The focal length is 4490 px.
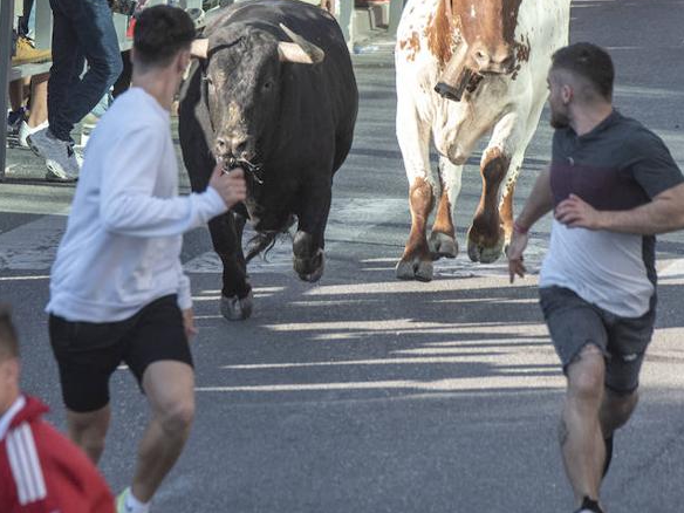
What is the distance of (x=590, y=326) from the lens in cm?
1456

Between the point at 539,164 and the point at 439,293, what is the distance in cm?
571

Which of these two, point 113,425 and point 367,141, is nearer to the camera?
point 113,425

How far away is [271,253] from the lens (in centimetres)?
2346

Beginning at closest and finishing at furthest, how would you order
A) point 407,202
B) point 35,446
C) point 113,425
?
point 35,446 < point 113,425 < point 407,202

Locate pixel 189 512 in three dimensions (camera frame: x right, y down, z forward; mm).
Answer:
(-525, 879, 15433)

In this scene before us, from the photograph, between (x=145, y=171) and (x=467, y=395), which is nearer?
(x=145, y=171)

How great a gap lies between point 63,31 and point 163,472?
41.5ft

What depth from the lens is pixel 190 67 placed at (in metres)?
21.3

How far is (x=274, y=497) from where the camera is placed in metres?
15.8

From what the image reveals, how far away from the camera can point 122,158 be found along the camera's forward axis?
13205 mm

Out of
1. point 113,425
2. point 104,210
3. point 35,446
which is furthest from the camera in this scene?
point 113,425

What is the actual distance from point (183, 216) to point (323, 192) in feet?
25.5

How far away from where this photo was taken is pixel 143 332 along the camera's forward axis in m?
13.7

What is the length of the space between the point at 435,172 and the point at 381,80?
6.34 metres

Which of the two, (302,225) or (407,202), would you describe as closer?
(302,225)

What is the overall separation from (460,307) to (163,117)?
25.8ft

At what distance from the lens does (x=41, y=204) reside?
2519 centimetres

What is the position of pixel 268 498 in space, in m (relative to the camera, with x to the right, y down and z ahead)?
(-0.26, 0.85, 15.73)

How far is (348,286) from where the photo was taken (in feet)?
72.1

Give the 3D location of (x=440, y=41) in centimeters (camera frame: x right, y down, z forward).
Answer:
(50, -108, 2261)

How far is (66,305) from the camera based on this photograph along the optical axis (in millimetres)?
13619

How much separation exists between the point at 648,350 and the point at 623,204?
5161mm
